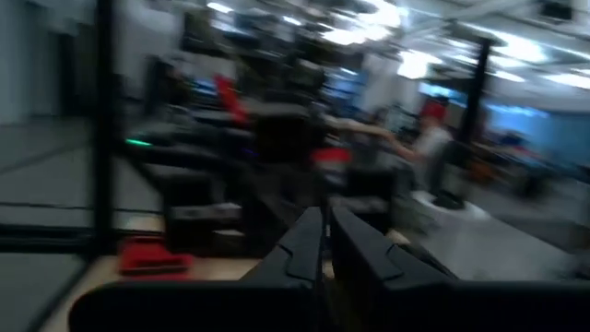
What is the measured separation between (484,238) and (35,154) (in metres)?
5.19

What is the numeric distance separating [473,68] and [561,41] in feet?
11.73

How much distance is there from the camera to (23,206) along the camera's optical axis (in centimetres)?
235.9

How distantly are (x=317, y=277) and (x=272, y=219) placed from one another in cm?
13.7

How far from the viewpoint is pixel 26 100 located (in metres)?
4.36

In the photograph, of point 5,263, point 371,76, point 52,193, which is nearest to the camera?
point 5,263

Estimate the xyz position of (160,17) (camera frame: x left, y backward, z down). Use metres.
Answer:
(1.773, -3.838, -1.930)

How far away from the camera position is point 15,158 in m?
3.18

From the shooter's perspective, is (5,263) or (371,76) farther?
(371,76)

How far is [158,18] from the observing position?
3.83 m

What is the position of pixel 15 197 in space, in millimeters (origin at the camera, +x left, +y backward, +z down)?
(2312, -2422, 250)

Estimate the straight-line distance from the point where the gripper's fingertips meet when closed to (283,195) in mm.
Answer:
110

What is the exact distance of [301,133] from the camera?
10.04 inches

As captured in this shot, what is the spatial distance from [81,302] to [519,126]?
5.73 m

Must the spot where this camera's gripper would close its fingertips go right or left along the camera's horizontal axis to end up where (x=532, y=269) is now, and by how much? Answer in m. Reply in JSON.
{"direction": "right", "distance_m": 2.133}

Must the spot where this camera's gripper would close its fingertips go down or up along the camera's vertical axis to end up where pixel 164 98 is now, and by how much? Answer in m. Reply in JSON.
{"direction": "up", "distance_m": 0.921}

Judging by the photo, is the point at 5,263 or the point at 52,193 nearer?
the point at 5,263

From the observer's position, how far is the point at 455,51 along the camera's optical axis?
13.687 feet

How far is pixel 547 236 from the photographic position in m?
3.54

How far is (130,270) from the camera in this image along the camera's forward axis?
46.7cm

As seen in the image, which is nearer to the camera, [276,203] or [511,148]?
[276,203]

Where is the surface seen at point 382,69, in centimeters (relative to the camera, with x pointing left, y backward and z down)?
(-118.0, -418.1, -136.6)

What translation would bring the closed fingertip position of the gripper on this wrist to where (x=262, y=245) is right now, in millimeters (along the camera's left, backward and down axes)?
(36, -107, 38)

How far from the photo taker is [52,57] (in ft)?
14.59

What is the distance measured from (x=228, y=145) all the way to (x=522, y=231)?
408.9 centimetres

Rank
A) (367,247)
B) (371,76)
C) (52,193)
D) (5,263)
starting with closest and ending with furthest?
(367,247)
(5,263)
(52,193)
(371,76)

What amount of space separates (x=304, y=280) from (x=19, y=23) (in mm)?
5890
